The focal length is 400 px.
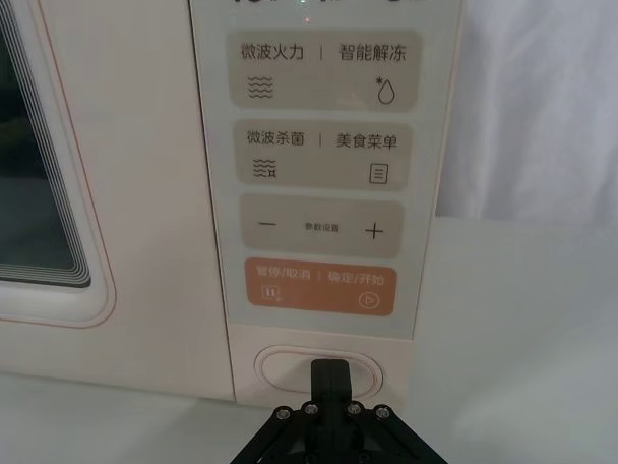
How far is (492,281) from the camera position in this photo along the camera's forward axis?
0.317m

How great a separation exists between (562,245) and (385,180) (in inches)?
12.41

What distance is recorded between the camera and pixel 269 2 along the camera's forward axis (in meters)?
0.114

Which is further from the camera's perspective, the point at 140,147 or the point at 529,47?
the point at 529,47

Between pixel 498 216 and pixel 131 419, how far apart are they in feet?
1.512

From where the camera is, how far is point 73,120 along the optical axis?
0.468ft

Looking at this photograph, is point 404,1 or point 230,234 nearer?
point 404,1

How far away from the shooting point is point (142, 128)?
0.139 meters

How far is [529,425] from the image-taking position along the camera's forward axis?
0.670 feet

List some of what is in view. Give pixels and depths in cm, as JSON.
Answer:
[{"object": "orange key", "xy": [320, 286], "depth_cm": 15.8}, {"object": "button", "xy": [280, 369], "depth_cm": 18.3}]

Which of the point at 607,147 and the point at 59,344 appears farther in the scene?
the point at 607,147

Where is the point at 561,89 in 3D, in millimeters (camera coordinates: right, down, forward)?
(274, -155, 429)

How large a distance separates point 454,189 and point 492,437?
1.143 feet

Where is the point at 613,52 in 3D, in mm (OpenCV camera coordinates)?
(313, -185, 408)

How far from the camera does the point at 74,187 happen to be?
15.7 cm

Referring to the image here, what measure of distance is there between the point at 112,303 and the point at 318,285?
96mm

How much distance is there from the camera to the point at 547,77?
42.7 cm

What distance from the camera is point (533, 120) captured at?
0.448 meters
